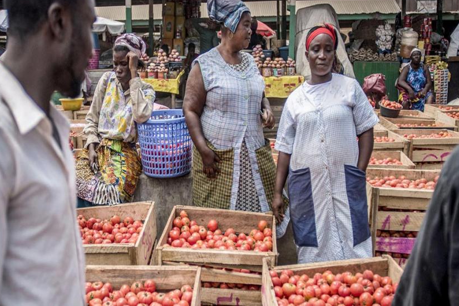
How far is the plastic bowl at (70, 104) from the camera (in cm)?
761.3
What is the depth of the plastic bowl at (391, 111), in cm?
687.5
